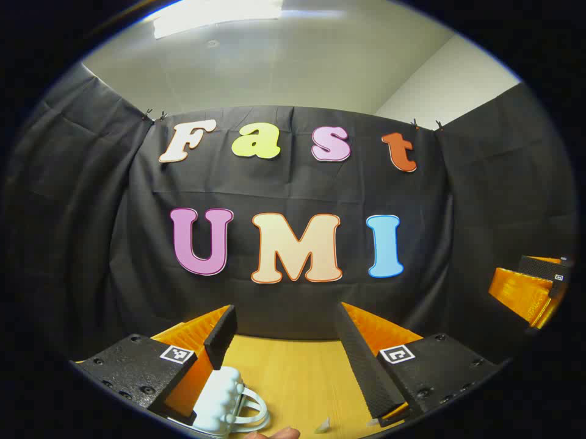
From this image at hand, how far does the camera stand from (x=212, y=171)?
77.7 cm

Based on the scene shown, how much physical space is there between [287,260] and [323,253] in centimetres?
13.6

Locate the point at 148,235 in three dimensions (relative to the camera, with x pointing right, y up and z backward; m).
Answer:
(-0.661, -0.077, -0.712)

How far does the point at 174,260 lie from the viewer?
70.2 cm

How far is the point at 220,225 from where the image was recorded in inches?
27.88

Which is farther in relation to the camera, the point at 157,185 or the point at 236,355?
the point at 157,185

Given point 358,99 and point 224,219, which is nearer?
point 224,219

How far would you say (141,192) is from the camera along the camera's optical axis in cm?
73.3

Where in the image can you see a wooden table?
[294, 378]

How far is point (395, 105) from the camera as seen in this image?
1.637 meters

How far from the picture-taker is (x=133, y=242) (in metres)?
0.714

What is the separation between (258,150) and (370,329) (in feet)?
2.796

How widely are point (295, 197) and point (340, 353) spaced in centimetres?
70.7

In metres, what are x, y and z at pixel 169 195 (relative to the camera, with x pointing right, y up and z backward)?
(-0.554, 0.126, -0.746)

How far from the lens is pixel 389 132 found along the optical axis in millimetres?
848

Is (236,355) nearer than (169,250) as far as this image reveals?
Yes

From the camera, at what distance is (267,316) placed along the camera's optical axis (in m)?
0.674

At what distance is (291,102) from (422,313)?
108.24 inches
